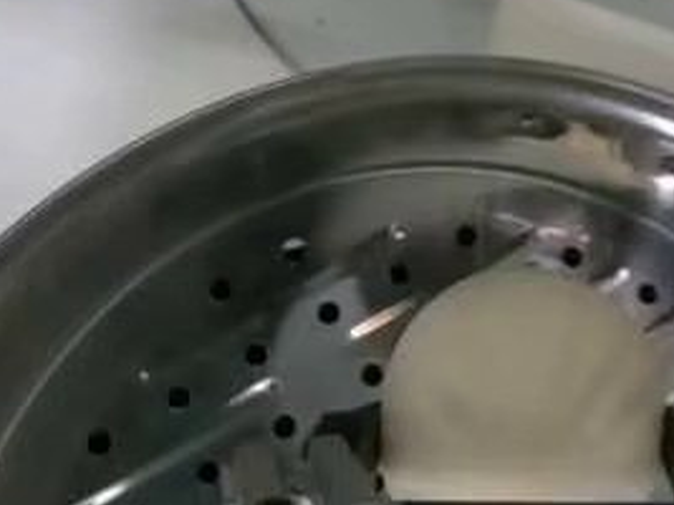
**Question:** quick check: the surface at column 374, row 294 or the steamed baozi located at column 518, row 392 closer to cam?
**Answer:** the steamed baozi located at column 518, row 392

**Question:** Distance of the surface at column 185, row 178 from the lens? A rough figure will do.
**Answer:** Roughly 240 mm.

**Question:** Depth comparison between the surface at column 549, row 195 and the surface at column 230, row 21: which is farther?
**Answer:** I think the surface at column 230, row 21.

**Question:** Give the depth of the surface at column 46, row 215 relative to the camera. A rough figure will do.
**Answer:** 204 mm.

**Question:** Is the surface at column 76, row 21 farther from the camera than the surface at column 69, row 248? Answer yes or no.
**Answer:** Yes.

